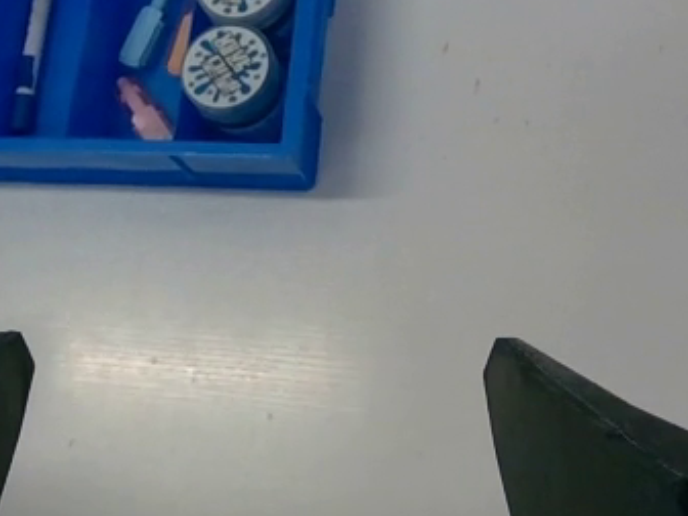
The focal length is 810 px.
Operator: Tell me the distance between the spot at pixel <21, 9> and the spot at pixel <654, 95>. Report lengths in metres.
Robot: 0.470 metres
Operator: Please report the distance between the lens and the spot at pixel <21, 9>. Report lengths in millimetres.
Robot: 612 millimetres
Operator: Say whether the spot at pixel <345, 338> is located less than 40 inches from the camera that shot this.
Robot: yes
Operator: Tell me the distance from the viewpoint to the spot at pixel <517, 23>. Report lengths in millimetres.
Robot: 565 millimetres
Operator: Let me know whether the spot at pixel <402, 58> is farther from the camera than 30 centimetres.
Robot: yes
